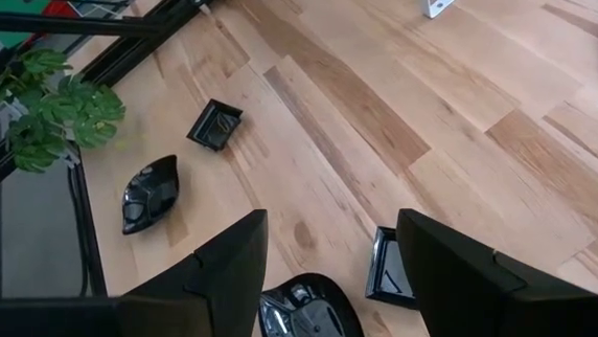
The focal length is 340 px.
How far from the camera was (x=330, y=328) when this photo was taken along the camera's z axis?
0.284 metres

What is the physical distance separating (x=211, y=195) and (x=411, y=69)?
27.4cm

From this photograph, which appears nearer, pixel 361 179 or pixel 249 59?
pixel 361 179

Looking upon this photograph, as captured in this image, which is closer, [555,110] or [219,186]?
[555,110]

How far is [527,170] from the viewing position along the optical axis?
11.25 inches

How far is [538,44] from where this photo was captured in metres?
0.322

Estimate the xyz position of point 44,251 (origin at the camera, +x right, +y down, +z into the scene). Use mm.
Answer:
(-1390, 454, 1861)

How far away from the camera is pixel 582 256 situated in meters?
0.249

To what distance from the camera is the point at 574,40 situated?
310 mm

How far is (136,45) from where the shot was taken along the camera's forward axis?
23.30 inches

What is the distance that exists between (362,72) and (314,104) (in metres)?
0.067

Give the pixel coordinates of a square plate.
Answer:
(389, 268)

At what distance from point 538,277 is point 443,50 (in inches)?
13.90

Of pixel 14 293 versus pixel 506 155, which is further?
pixel 14 293

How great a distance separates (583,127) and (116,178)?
0.558 metres

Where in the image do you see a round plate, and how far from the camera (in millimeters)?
(309,315), 293 millimeters

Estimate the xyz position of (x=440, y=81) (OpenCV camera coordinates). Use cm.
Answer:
(14.9, -9.2, 35.0)

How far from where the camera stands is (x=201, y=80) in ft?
1.668

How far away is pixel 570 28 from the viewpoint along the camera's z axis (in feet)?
1.032
